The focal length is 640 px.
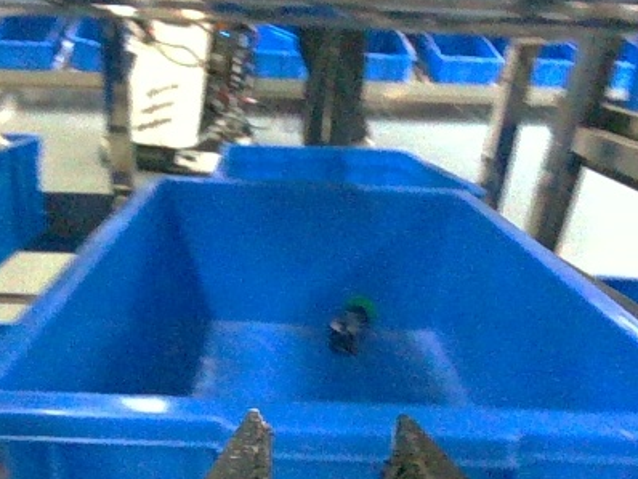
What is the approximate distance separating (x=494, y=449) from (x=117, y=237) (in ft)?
1.097

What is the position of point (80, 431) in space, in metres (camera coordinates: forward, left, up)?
(0.243, 0.095, -0.077)

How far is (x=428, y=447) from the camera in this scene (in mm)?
89

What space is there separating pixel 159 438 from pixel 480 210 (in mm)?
473

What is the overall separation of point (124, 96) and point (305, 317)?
0.534 m

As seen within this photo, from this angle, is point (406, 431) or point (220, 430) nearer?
point (406, 431)

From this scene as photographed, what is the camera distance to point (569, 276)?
1.536 ft

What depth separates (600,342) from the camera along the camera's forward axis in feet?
1.292

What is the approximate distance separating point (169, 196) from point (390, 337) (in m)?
0.295

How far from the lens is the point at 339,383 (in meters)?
0.630

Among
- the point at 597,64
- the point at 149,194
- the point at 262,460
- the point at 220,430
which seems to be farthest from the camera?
the point at 597,64

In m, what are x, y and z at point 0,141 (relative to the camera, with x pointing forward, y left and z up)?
(0.995, 0.512, 0.158)

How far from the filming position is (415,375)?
65.5cm

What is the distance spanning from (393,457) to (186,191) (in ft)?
2.050

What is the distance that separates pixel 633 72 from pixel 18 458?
1.154 meters

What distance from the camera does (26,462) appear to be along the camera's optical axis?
256 mm

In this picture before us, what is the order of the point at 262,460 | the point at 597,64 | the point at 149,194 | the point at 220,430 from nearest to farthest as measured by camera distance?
the point at 262,460
the point at 220,430
the point at 149,194
the point at 597,64

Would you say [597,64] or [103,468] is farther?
[597,64]

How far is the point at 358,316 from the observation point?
697 millimetres

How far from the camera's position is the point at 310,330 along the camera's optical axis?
0.732 metres

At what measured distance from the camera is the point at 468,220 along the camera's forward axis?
671mm

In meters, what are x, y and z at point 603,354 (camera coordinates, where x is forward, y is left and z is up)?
(0.388, -0.169, -0.070)
